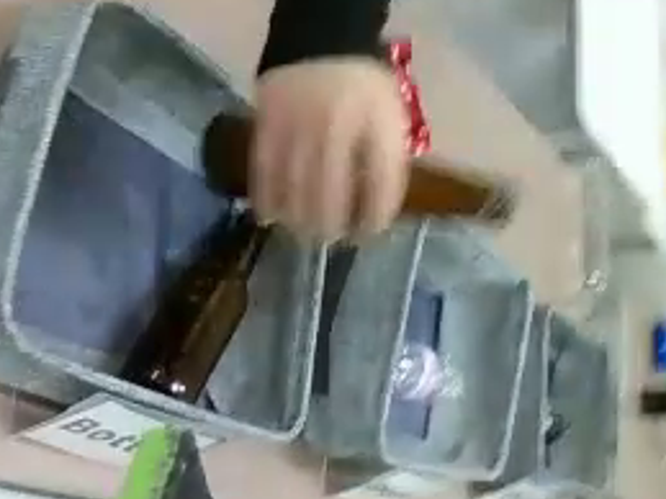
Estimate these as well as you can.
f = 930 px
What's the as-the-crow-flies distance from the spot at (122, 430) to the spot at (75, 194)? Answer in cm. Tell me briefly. Around 15.8 cm, point to point.
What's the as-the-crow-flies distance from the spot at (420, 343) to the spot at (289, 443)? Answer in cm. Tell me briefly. Around 17.6 cm, point to point.
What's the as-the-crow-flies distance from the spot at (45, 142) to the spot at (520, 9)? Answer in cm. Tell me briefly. Around 216.8 cm, point to point.
